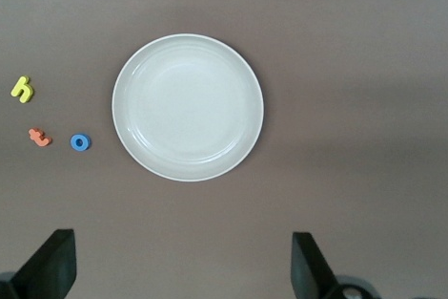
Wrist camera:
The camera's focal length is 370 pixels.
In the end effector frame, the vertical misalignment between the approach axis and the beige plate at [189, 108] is 16 mm up.
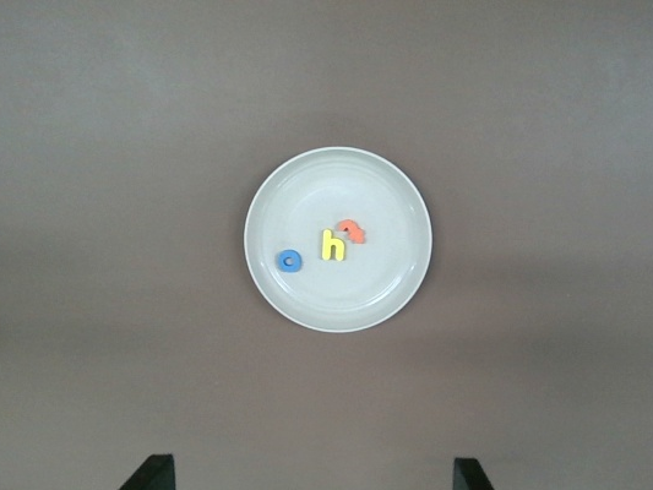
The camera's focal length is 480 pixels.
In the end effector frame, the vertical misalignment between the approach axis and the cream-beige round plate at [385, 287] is 26 mm up.
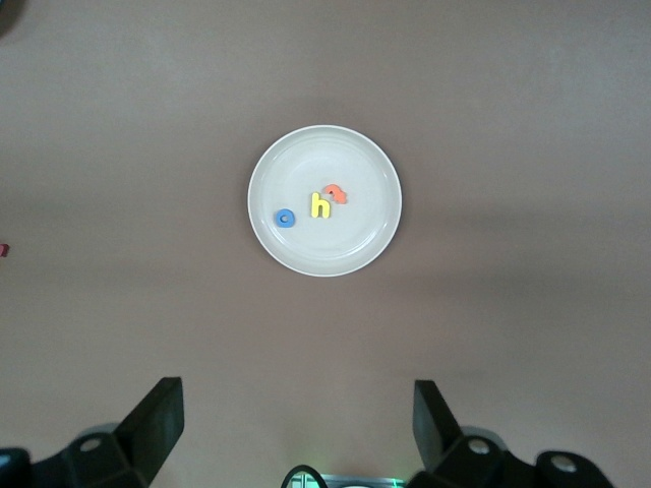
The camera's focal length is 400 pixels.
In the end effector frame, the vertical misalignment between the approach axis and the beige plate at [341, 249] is 10 mm up.
